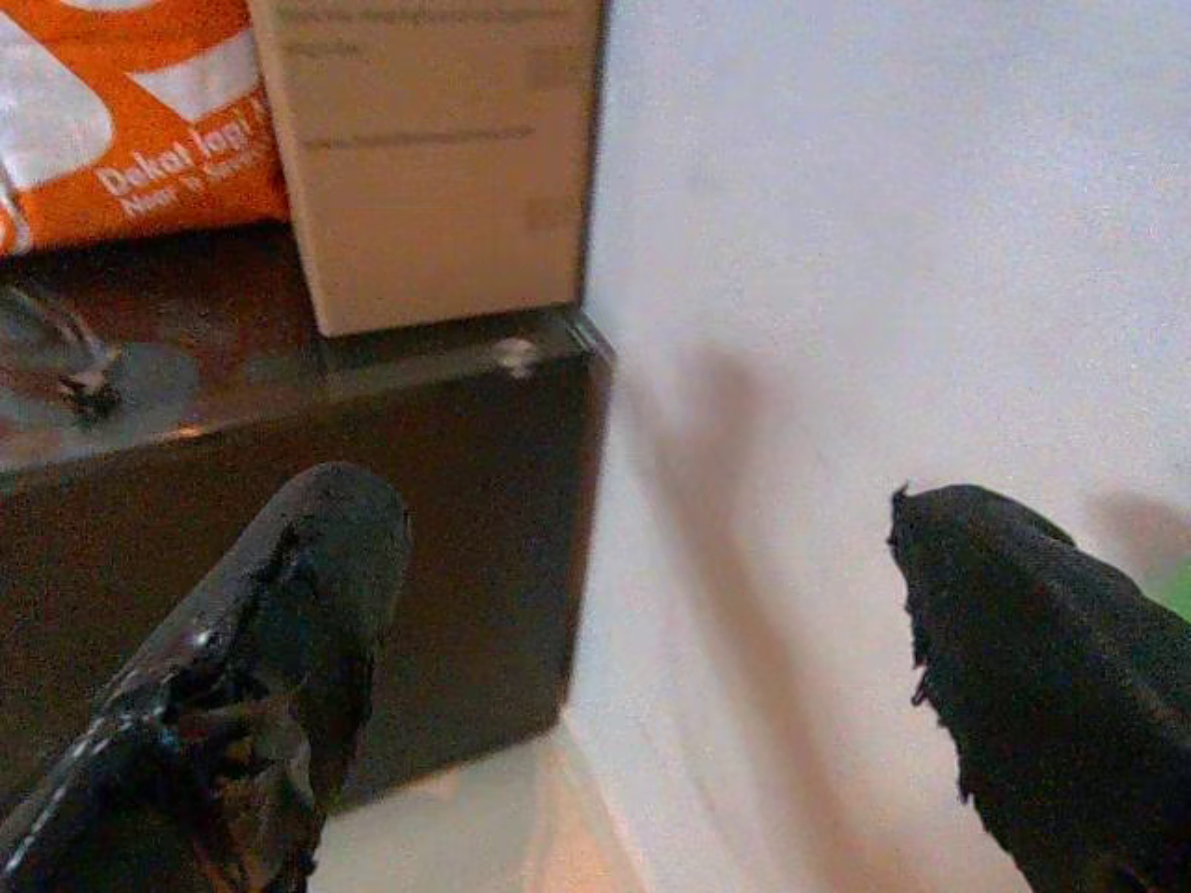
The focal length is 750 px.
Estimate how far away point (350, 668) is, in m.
0.077
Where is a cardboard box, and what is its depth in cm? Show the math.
Pixel: (432, 119)
Edge pixels: (285, 167), (588, 167)
Size in pixels = 588 - 285 = 303 px
Real size ~ 17.5 cm
Depth = focal length * real size / size in pixels = 750 * 17.5 / 303 = 43.3 cm
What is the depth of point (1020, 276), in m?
0.224
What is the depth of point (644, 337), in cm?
45.6
